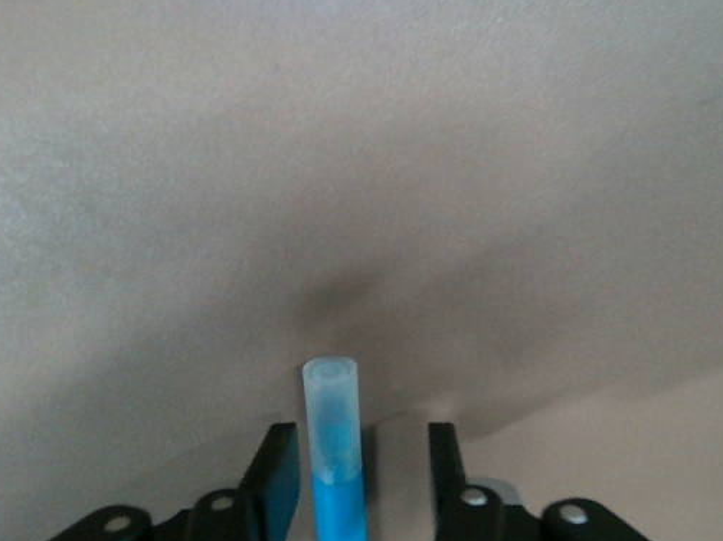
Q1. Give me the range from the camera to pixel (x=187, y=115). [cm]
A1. 14.2 cm.

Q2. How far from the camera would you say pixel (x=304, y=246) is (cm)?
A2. 15.4 cm.

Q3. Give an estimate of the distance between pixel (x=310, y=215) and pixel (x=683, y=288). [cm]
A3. 10.8 cm.

